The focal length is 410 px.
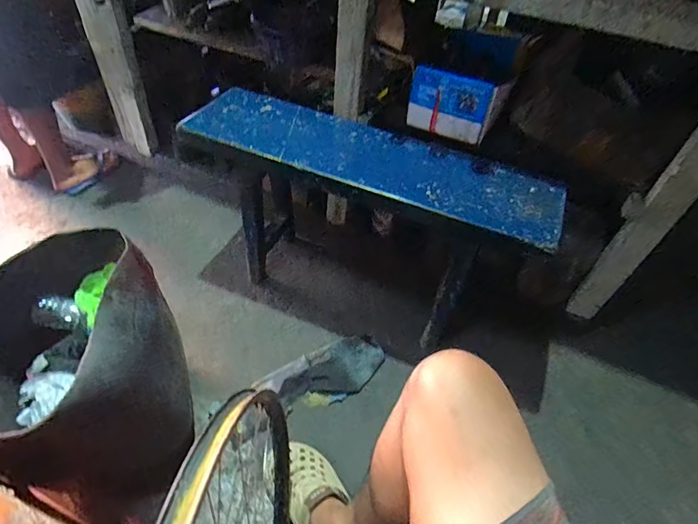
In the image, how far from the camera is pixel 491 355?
1.187 meters

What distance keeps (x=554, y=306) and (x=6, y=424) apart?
4.074 feet

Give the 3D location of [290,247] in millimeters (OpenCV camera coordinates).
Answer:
(-183, -45, 1307)

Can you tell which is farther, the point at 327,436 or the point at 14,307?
the point at 327,436

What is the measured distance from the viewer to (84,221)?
1319 millimetres

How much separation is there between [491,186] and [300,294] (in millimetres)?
629

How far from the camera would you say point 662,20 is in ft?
2.212

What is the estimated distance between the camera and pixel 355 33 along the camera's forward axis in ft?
2.985

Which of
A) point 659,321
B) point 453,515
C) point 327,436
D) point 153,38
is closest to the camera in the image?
point 453,515

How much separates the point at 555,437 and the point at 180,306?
99.6 centimetres

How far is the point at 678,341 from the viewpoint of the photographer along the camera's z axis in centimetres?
119.8

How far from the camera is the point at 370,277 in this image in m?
1.237

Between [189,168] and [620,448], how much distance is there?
1.490 m

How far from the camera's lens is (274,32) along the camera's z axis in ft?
3.774

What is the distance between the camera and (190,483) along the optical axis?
376 mm

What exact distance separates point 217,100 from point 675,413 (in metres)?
1.384

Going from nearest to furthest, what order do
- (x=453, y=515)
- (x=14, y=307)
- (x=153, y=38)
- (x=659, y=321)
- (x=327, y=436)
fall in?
(x=453, y=515) → (x=14, y=307) → (x=327, y=436) → (x=659, y=321) → (x=153, y=38)

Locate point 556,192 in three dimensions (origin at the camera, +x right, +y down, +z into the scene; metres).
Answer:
(0.441, -0.147, 0.882)

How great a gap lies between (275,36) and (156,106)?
56.6 centimetres

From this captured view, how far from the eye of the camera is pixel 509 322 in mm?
1179

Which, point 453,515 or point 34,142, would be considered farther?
point 34,142

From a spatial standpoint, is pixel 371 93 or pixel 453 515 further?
pixel 371 93

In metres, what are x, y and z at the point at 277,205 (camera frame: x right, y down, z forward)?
(-0.218, -0.170, 1.259)
